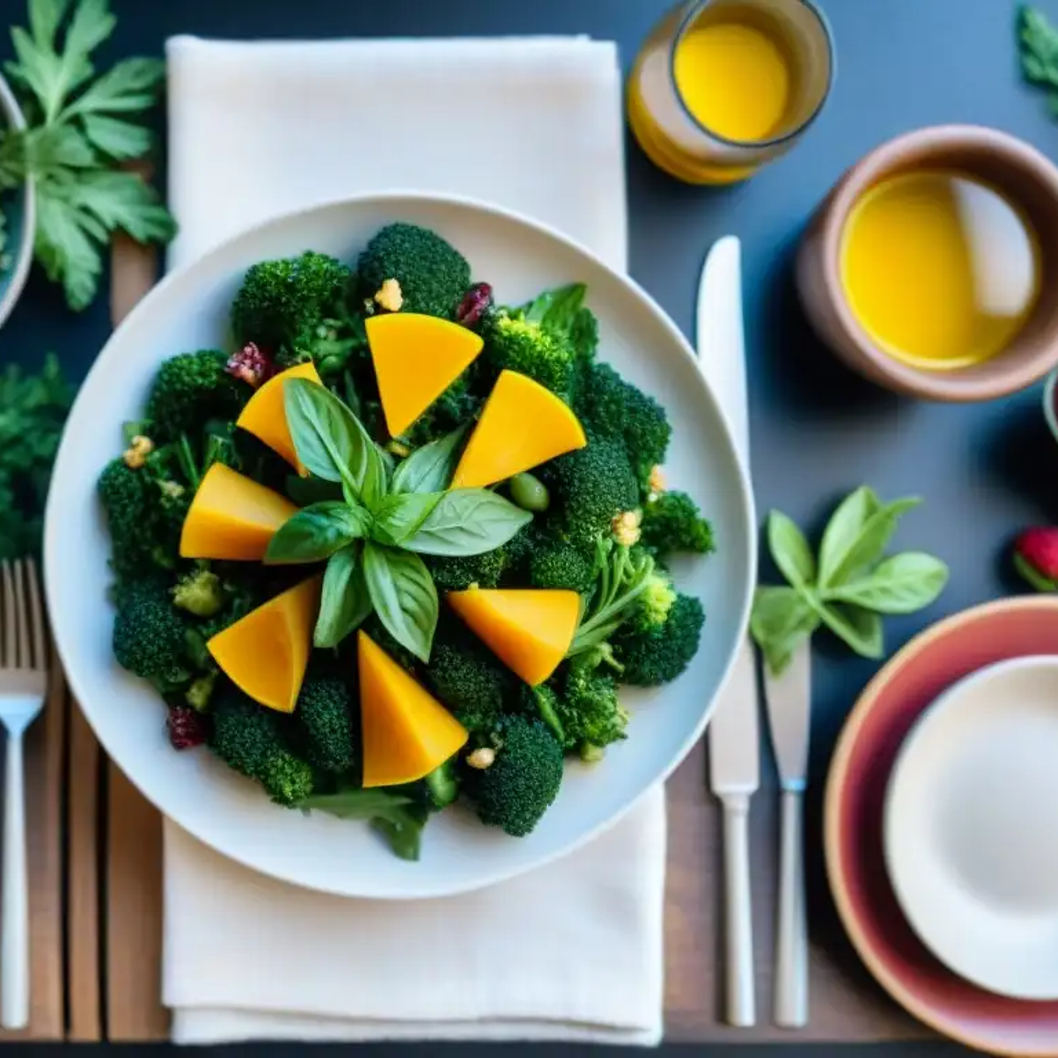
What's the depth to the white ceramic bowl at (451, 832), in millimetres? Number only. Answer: 632
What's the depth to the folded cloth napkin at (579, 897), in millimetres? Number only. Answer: 658
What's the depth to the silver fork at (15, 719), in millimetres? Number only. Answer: 654
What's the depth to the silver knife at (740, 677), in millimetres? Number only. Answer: 662
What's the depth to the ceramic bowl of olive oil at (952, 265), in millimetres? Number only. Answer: 670
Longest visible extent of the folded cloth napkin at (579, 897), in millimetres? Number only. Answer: 352
